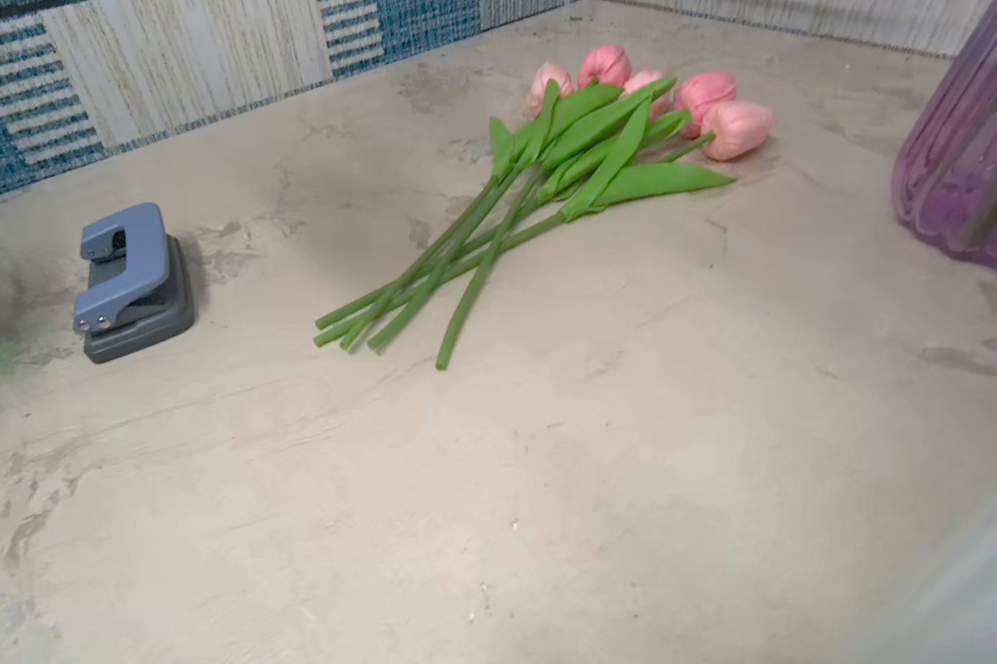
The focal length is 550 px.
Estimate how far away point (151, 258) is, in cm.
30.8
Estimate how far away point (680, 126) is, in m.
0.383
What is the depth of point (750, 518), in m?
0.201
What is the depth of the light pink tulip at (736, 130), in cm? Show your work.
Actual size: about 4.3 cm
Edge pixels: (702, 130), (770, 130)
Size in the image = 770 - 702 = 68 px
Depth = focal length * actual size / size in the image = 550 * 4.3 / 68 = 34.8 cm
